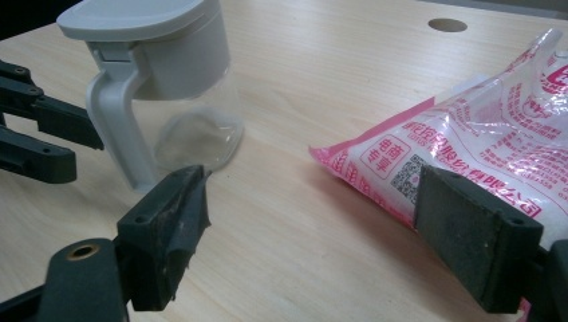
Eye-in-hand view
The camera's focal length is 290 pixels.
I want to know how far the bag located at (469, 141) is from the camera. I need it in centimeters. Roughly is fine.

16

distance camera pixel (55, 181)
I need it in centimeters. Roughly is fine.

16

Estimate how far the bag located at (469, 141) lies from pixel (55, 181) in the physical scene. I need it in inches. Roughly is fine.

9

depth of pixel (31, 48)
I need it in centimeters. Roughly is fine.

41

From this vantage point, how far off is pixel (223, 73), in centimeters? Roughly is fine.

20

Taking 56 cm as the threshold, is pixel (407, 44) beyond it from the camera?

No

